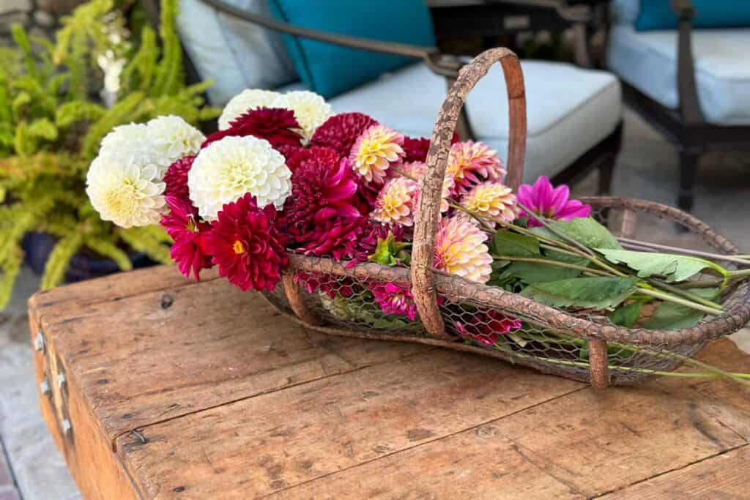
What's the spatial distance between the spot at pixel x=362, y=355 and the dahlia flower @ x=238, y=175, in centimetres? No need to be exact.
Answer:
25 cm or so.
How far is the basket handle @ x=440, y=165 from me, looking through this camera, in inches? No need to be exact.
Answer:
Estimated at 47 in.
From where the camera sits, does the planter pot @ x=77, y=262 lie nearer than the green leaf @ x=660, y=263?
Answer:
no
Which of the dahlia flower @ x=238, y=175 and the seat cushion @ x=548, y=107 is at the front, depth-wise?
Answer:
the dahlia flower
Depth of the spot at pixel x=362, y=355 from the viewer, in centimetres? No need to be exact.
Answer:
It's roughly 137 cm from the lens.
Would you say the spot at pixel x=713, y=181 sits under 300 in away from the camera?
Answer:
yes
